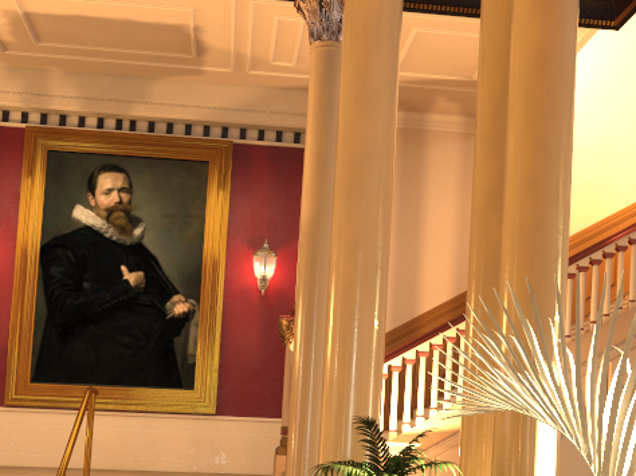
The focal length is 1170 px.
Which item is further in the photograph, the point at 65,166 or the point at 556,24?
the point at 65,166

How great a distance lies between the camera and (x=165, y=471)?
14.2m

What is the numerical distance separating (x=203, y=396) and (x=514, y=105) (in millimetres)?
9033

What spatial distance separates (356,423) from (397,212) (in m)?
9.48

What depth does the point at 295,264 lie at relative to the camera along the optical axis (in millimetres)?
14838

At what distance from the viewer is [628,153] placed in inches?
618

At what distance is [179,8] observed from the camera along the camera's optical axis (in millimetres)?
12228

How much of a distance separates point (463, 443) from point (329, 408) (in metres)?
0.82

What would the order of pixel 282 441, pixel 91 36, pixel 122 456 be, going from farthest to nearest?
pixel 122 456 > pixel 91 36 > pixel 282 441

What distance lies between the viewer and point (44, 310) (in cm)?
1448

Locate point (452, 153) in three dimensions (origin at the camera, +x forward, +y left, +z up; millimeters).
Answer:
(15492, -1783, 1100)

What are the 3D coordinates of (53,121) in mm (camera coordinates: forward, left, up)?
(14937, 3284, 1420)

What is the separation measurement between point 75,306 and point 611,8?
7324 mm

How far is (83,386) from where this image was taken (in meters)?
14.4

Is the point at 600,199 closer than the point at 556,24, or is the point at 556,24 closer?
the point at 556,24

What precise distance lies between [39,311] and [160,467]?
7.95 feet

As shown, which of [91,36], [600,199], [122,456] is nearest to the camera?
[91,36]

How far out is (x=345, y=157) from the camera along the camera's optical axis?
6.81 meters

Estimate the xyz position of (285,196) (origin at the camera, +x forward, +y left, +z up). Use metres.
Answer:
(14.97, 0.40, 0.51)

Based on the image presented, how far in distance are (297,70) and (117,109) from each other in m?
2.30

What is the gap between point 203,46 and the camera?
43.9 ft

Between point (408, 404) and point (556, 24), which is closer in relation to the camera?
point (556, 24)

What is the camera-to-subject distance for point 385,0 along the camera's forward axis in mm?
6930
